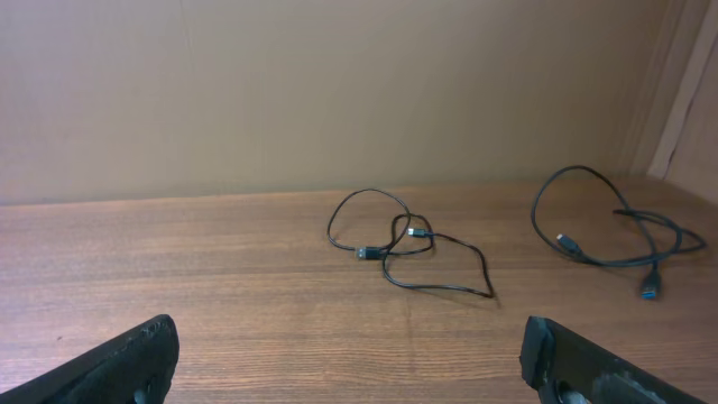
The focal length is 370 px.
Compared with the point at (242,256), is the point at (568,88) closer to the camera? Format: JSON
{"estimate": false}
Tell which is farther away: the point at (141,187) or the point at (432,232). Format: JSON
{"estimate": "point at (141,187)"}
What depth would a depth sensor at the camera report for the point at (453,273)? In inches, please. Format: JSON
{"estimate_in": 16.2}
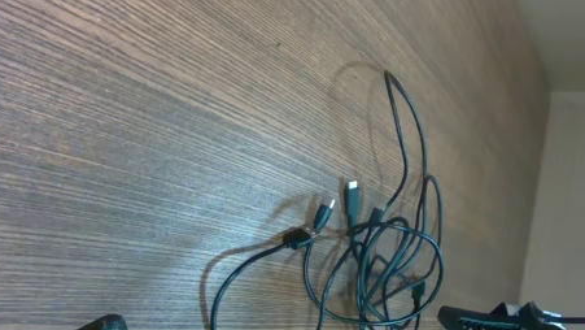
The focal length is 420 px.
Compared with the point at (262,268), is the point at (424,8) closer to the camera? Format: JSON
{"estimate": false}
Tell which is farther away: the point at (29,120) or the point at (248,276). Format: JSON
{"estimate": "point at (248,276)"}
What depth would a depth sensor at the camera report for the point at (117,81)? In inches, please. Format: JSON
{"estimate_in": 8.5}
